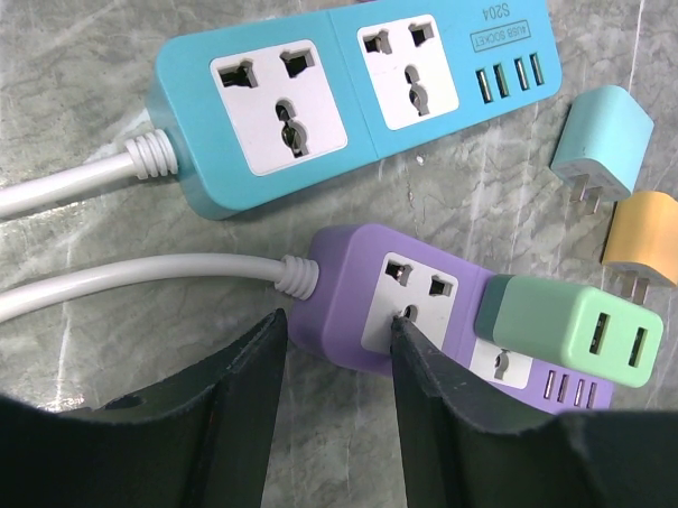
Q: Please estimate the fingertips' distance from the purple power strip. Use inches.
A: 0.5 inches.
Q: Left of the end effector or right of it, where's the teal adapter at pixel (x=604, y=140)?
A: Right.
Q: How far to go forward till I'm level with the teal adapter at pixel (x=604, y=140)? Use inches.
A: 4.0 inches.
